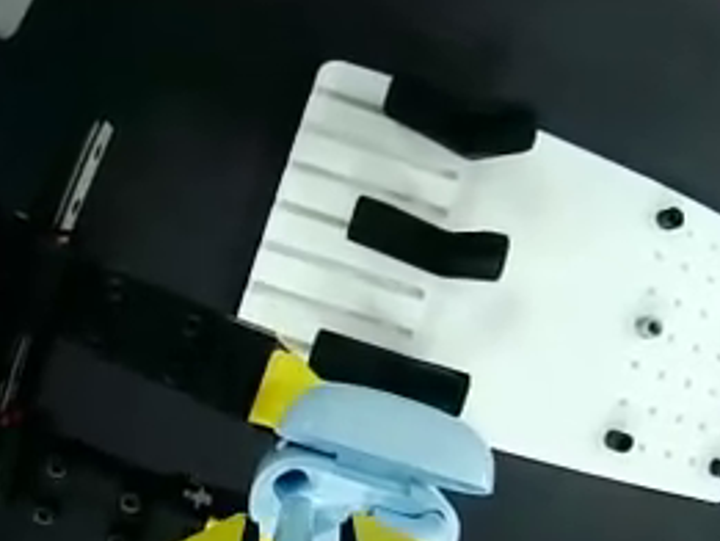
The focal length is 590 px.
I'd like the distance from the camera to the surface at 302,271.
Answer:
26.5 cm
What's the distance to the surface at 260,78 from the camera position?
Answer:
28.1 cm
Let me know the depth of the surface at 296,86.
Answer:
28.3 cm
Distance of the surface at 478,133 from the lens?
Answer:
25.5 cm
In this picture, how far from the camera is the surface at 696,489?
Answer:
27.7 cm
